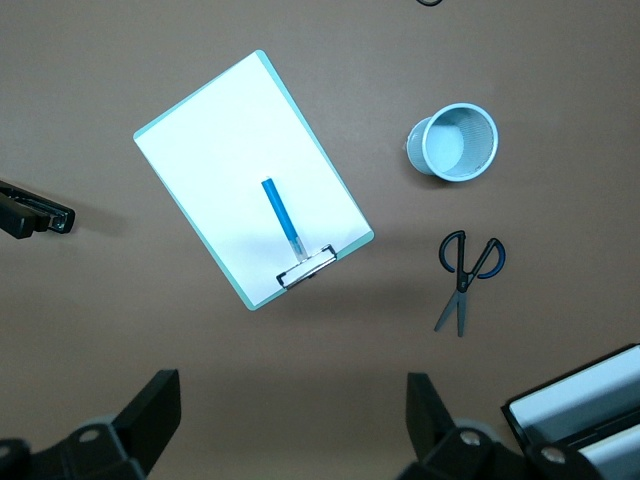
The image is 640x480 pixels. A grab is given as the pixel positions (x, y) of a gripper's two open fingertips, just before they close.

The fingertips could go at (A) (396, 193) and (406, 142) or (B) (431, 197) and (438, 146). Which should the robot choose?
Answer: B

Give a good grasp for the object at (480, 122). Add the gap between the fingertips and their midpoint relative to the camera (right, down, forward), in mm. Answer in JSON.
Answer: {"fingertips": [[414, 161], [459, 99]], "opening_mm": 90, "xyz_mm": [140, -136, 474]}

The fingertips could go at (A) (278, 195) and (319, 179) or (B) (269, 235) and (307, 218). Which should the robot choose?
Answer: B

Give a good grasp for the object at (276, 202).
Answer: [[269, 218], [294, 207]]

